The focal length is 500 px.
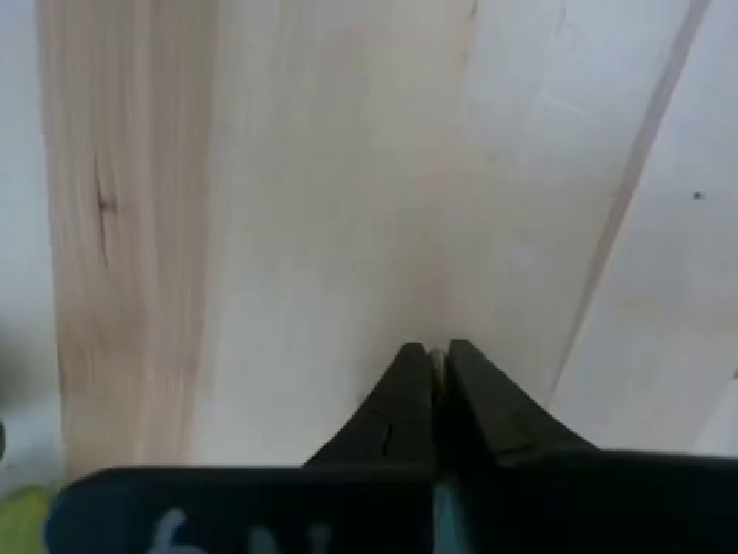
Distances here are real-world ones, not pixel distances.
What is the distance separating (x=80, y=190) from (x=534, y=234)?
10.7 centimetres

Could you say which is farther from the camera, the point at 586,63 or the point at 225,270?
the point at 225,270

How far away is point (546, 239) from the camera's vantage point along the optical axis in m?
0.115

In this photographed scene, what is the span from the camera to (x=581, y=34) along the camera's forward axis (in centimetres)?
9.8

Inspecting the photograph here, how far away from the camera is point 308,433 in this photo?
14.1 centimetres

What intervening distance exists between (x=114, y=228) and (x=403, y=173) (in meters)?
0.071

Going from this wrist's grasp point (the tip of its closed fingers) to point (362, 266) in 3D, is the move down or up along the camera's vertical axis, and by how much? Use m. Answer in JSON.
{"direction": "up", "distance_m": 0.022}

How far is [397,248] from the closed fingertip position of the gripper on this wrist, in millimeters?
28

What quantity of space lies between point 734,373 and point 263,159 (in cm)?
12.9

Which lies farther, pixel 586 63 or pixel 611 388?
pixel 611 388

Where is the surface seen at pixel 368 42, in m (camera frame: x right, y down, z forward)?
(0.000, -0.048, 0.102)

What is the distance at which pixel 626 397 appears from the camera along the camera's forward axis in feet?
0.428

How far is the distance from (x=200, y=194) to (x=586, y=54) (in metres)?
0.089

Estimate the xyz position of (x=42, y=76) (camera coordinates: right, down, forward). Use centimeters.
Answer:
(-7.1, -4.3, 10.8)

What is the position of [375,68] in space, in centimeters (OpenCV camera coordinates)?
(0.1, -4.3, 10.3)

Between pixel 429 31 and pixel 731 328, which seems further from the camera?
pixel 731 328

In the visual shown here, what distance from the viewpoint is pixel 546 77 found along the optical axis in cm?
10.2

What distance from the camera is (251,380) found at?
0.444ft

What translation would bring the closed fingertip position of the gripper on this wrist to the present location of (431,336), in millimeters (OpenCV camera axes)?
(4, -4, 18)

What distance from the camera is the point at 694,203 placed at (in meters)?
0.110

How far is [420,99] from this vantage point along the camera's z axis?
10.5 centimetres

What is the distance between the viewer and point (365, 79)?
4.11 inches

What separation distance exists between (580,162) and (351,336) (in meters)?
0.068

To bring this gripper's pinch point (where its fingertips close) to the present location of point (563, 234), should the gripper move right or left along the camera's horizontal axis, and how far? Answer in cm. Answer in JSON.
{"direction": "right", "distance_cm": 3.3}

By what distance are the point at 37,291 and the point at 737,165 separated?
170 millimetres
